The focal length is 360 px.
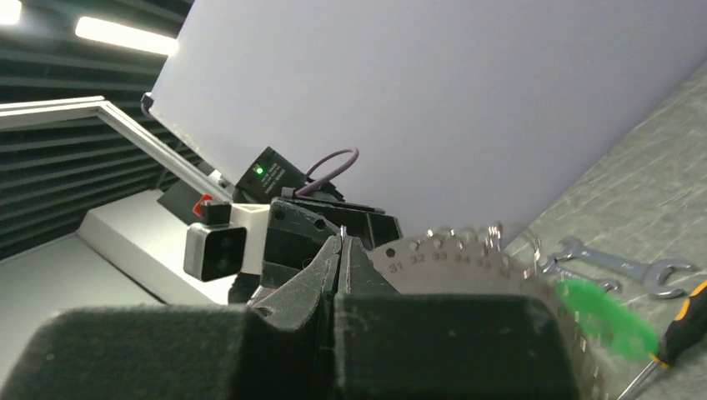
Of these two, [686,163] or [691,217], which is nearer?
[691,217]

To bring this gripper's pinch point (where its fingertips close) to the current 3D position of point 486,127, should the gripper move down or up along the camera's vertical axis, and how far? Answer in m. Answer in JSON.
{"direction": "up", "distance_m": 0.157}

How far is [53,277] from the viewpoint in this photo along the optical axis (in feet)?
9.952

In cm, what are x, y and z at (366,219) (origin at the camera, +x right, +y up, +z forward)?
(0.5, -1.7, 29.2)

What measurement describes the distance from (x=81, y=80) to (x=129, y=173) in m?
1.491

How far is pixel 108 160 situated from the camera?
336.8 cm

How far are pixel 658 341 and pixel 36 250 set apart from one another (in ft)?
13.802

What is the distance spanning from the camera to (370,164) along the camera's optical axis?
2.525ft

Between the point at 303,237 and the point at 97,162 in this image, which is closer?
the point at 303,237

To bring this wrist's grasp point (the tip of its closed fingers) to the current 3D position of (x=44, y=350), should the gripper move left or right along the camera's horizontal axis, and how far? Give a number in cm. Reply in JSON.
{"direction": "left", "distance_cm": 2.2}

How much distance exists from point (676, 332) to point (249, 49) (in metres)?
0.835

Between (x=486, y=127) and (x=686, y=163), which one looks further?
(x=486, y=127)

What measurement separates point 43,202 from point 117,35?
1.714 m

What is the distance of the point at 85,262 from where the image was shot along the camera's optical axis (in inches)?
128.91

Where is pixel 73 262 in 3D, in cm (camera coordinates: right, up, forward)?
(-257.5, -57.4, 321.7)

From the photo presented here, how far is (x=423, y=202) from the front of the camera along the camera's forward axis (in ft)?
2.536

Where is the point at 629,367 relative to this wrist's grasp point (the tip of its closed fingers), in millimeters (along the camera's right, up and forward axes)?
(278, -152, 212)

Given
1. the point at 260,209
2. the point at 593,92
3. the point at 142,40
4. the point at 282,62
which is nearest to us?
the point at 260,209

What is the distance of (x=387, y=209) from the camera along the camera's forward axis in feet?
2.608

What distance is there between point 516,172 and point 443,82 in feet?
0.746

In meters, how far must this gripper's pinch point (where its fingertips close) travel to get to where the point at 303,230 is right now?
0.132

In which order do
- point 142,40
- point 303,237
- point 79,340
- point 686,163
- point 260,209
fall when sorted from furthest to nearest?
point 142,40 > point 686,163 > point 260,209 > point 303,237 > point 79,340

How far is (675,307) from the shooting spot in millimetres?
362

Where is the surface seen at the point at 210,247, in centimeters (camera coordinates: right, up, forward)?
(-11.3, -3.8, 27.4)

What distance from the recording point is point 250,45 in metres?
0.785

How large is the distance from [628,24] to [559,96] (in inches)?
5.87

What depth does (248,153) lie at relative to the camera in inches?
34.90
